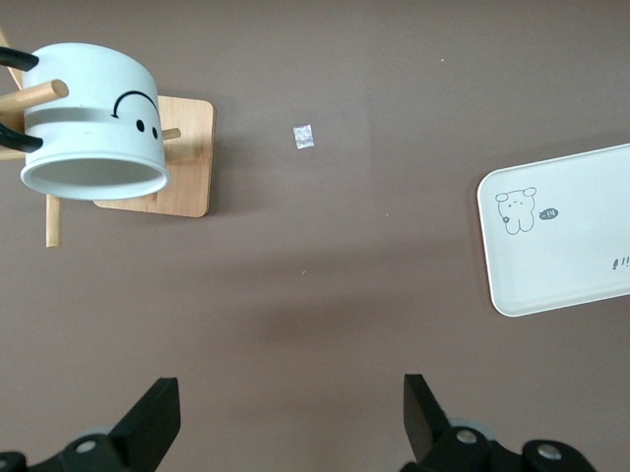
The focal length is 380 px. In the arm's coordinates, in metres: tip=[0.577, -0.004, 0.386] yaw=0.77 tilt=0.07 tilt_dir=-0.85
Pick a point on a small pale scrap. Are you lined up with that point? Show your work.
Small pale scrap: at (302, 133)
Spot straight below the gripper: (311, 240)
Offset right in the image ~ -0.009 m
Offset up in the image ~ 0.150 m
Image right, in the arm's axes = (cos(yaw), sin(yaw)) = (cos(0.77), sin(0.77)) = (0.718, 0.696)
Image up, in the arm's axes = (-sin(yaw), cos(yaw)) = (-0.696, 0.718)
Move = offset right * image right + offset up * image up = -0.009 * (0.718, 0.696) + 0.150 * (-0.696, 0.718) = (-0.111, 0.101) m
New position = tip + move = (0.577, -0.004) + (-0.111, 0.101) = (0.466, 0.097) m
Distance to move = sqrt((-0.111)**2 + 0.101**2) = 0.150 m
Lined up (within 0.02 m)? 0.150 >= 0.02, so no
